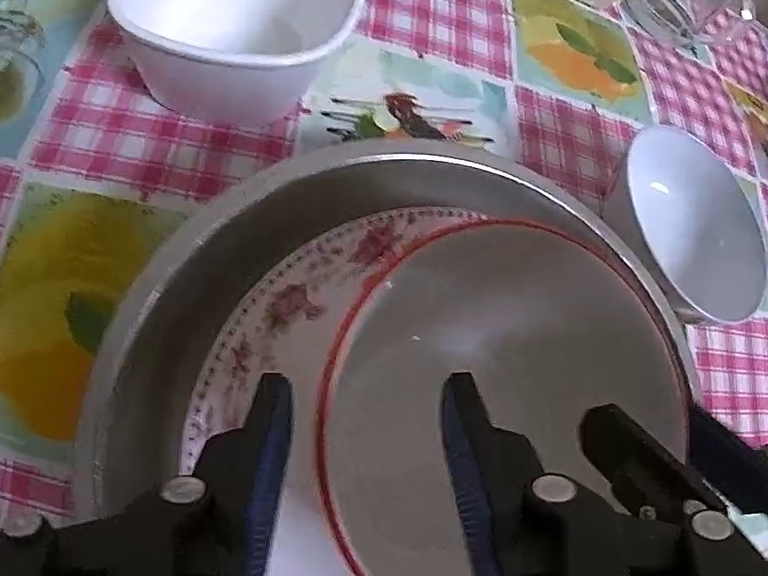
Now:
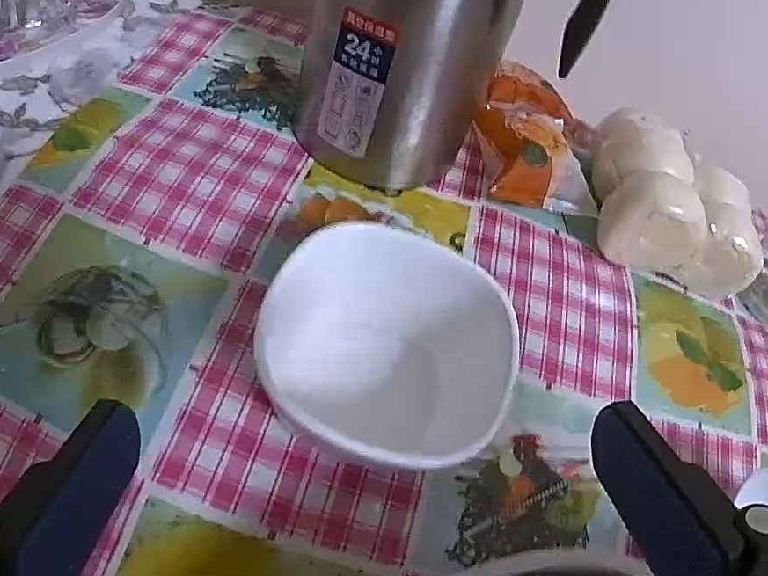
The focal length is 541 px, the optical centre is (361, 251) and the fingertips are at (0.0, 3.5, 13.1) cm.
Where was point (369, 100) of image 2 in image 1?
out of view
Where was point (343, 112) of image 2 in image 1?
out of view
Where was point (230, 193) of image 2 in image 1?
out of view
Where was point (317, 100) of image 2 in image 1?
out of view
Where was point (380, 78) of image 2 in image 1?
out of view
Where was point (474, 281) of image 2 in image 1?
out of view
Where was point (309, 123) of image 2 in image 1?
out of view
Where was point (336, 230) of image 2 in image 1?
out of view
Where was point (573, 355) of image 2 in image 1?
[445, 33]
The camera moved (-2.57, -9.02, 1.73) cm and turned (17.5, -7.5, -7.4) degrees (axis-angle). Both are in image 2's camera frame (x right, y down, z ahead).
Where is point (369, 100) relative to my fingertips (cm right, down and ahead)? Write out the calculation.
Same point in image 1: out of view, so can't triangulate
Depth ≈ 31.4 cm
Right of the camera ≈ 0.5 cm
Down from the camera ≈ -9.0 cm
From the fingertips = (right, down, depth) - fingertips = (0.5, -9.0, 31.4) - (0.0, 3.5, 13.1) = (0.5, -12.5, 18.3) cm
Between the fingers? no
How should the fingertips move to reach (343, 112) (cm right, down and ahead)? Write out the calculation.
Same point in image 1: out of view, so can't triangulate
Depth ≈ 33.0 cm
Right of the camera ≈ -1.1 cm
Down from the camera ≈ -8.7 cm
From the fingertips = (right, down, depth) - fingertips = (-1.1, -8.7, 33.0) - (0.0, 3.5, 13.1) = (-1.1, -12.2, 19.9) cm
Between the fingers? no
